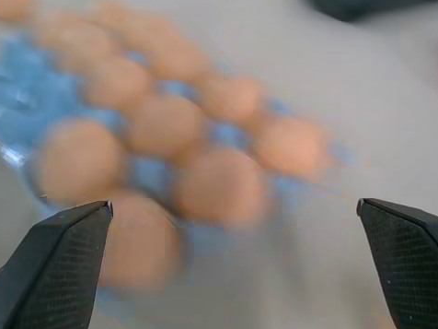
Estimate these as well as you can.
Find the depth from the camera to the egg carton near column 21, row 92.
Approx. 208 mm.
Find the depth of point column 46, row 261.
Approx. 63 mm.
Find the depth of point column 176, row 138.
Approx. 174 mm.
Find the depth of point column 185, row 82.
Approx. 222 mm.
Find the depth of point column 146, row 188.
Approx. 166 mm.
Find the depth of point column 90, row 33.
Approx. 240 mm.
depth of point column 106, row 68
Approx. 208 mm.
